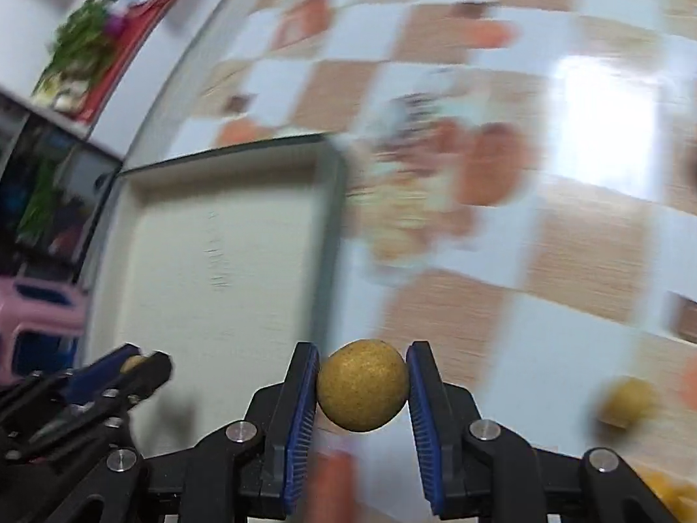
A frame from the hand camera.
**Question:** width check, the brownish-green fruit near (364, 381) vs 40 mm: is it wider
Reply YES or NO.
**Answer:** NO

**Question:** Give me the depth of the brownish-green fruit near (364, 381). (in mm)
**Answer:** 102

